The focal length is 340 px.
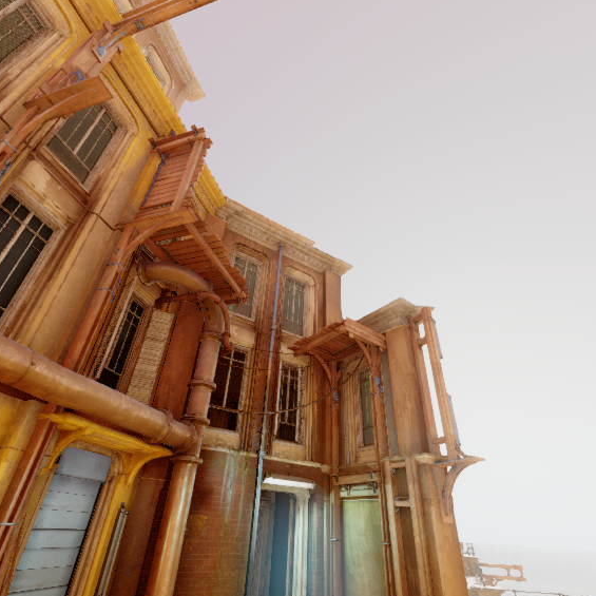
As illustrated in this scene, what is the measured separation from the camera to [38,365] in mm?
4636

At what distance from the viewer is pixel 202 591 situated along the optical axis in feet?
23.6

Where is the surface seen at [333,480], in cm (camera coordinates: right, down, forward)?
(107, 543, 985)

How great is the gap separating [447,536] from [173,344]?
8.17m

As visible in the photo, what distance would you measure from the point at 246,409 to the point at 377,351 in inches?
183

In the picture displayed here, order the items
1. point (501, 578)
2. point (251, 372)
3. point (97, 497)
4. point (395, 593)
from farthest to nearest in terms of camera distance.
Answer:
point (501, 578)
point (251, 372)
point (395, 593)
point (97, 497)

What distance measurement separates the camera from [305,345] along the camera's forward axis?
1151 cm

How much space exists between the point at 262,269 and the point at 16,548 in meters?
10.1

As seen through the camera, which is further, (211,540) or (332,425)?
(332,425)

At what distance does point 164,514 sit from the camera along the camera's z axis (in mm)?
7059

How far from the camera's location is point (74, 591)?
19.2ft

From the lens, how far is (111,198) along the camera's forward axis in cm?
794

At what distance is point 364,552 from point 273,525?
142 inches

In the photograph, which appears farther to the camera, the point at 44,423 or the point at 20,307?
the point at 20,307

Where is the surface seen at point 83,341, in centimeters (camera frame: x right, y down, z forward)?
(-393, 81, 616)

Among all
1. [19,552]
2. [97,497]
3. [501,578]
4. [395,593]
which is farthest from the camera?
[501,578]

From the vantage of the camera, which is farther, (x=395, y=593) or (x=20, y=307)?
(x=395, y=593)

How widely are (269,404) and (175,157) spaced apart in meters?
7.72

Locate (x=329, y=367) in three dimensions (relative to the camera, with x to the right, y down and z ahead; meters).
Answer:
(1.15, 2.54, 12.12)

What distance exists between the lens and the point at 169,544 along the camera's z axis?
669 centimetres

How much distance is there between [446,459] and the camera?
8.34m

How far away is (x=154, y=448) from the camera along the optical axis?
711cm

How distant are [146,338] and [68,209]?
3.45 metres
